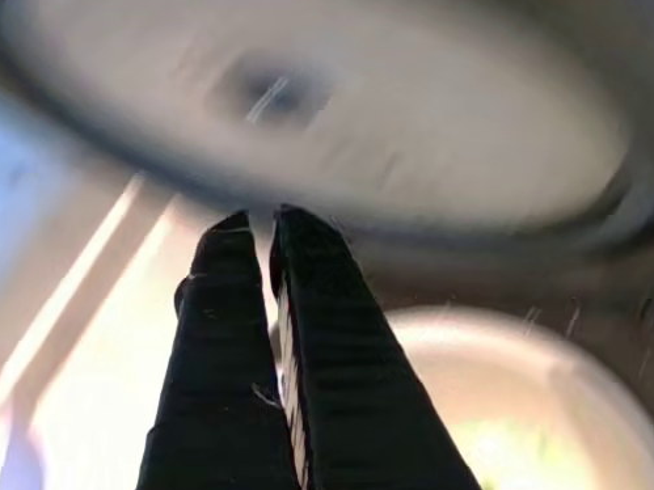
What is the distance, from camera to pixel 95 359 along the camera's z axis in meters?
0.712

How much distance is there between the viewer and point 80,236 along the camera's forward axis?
2.639 ft

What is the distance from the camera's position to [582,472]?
36.4 cm

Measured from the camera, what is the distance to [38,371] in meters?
0.744

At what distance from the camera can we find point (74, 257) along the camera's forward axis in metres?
0.801

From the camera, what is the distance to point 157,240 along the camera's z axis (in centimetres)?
76.6
